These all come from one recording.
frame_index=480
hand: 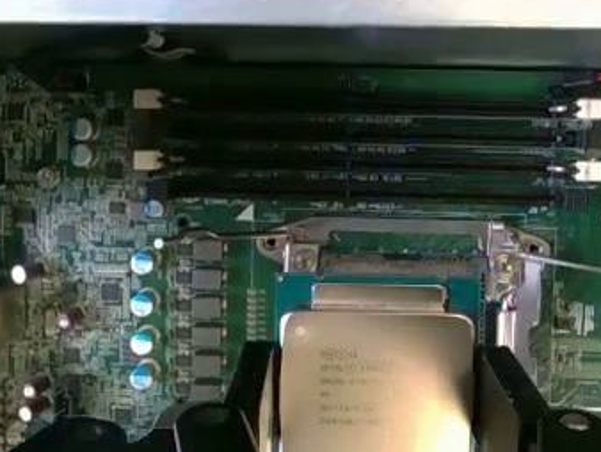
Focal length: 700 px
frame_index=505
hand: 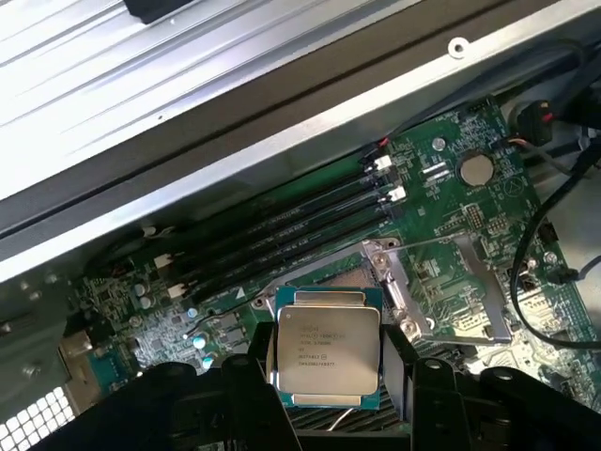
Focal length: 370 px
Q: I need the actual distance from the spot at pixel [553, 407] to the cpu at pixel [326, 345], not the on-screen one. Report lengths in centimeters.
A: 7.3 cm
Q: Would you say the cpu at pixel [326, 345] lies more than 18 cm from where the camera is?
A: no
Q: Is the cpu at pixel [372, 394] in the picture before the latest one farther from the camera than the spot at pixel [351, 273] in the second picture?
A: no
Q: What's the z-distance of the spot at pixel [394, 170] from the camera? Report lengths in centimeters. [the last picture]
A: 21.9 cm
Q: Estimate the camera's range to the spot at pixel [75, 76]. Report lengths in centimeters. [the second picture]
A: 26.5 cm
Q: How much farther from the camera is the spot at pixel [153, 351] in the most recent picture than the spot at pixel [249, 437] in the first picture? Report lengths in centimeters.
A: 14.8 cm
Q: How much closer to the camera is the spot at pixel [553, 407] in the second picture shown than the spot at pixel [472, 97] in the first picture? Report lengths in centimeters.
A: 16.0 cm
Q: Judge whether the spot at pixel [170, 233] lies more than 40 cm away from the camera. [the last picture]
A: no
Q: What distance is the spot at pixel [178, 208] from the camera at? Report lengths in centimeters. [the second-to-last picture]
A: 25.8 cm
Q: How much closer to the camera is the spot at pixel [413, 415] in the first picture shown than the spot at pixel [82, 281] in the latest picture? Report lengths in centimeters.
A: 11.0 cm
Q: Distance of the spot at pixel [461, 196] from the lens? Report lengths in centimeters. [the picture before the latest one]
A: 24.6 cm
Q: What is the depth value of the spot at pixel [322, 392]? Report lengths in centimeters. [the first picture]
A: 14.2 cm
